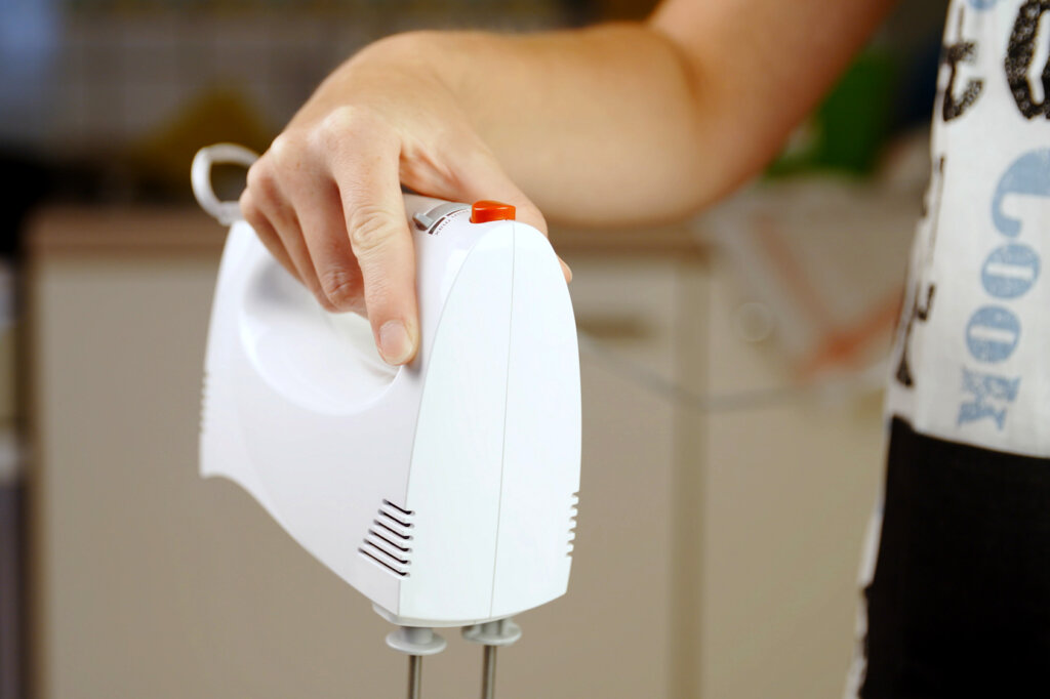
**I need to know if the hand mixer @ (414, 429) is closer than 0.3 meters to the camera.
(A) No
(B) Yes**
(A) No

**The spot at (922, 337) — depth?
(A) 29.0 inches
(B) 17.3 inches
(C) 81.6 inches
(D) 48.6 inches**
(A) 29.0 inches

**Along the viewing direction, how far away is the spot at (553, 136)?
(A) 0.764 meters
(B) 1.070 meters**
(A) 0.764 meters

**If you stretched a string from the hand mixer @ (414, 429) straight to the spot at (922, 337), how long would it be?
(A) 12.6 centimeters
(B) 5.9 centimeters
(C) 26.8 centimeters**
(C) 26.8 centimeters

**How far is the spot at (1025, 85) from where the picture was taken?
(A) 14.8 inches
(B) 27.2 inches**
(B) 27.2 inches

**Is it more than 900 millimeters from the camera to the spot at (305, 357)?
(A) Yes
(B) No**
(B) No

